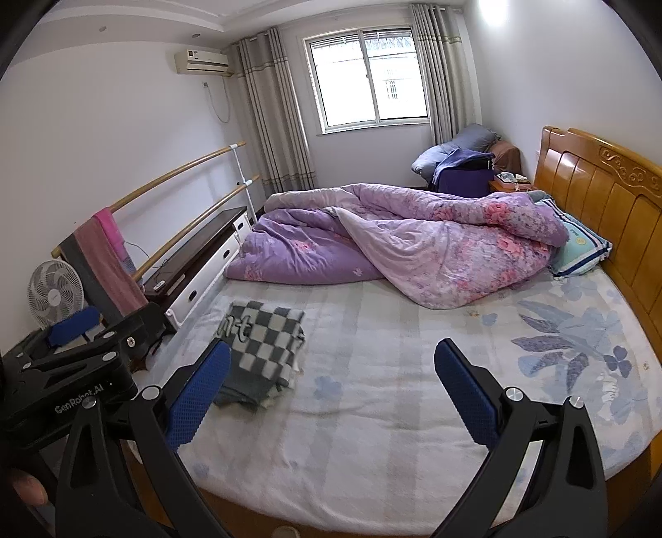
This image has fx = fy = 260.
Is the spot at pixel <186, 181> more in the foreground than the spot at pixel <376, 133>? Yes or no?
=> yes
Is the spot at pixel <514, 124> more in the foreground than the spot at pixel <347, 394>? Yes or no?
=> no
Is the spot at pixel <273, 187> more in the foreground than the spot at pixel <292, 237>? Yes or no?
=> no
